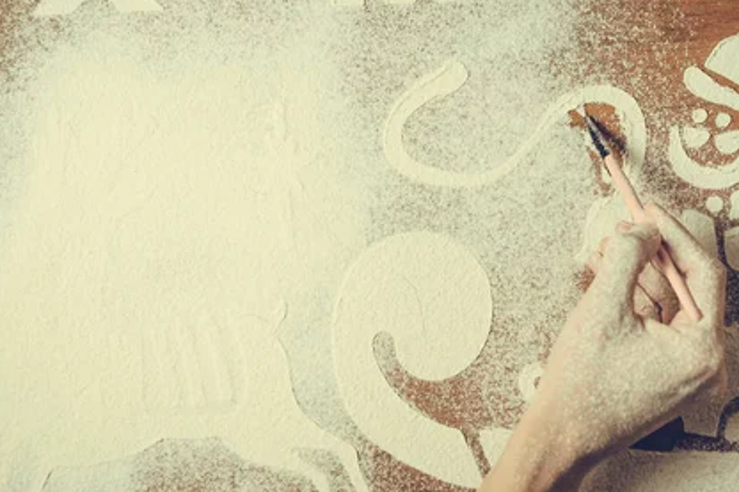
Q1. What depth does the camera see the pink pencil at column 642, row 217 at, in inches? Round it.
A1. I'd say 22 inches.

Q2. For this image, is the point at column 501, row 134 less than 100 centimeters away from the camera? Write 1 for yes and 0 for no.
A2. 1

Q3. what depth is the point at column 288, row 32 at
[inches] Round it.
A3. The depth is 24 inches.

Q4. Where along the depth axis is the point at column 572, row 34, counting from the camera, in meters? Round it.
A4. 0.61 meters, roughly.

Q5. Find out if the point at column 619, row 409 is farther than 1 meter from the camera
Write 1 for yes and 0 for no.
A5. 0

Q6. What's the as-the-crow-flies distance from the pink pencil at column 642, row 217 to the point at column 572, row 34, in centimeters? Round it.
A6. Just about 12 centimeters.

